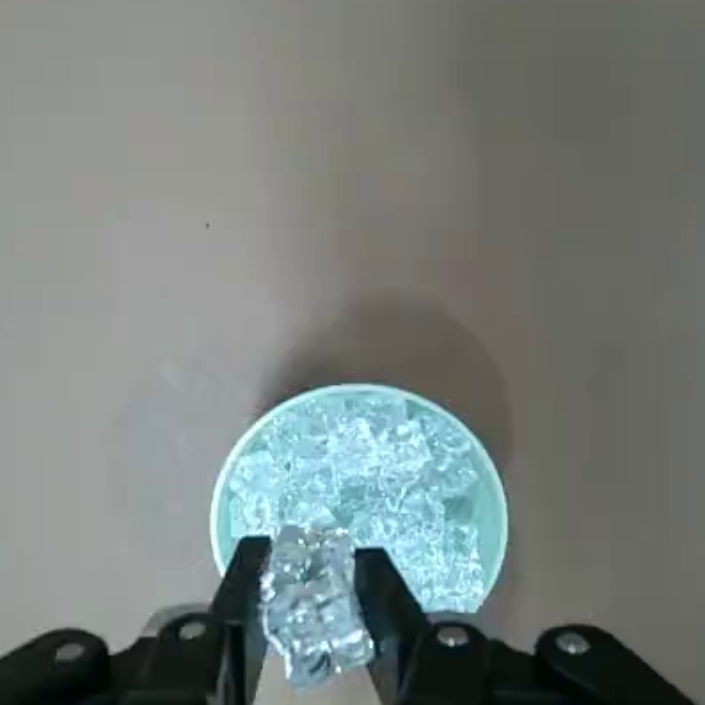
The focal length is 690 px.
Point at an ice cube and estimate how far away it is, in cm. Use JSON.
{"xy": [316, 633], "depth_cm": 13.3}
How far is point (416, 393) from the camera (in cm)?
35.6
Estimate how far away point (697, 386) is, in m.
0.36
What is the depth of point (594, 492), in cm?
36.5
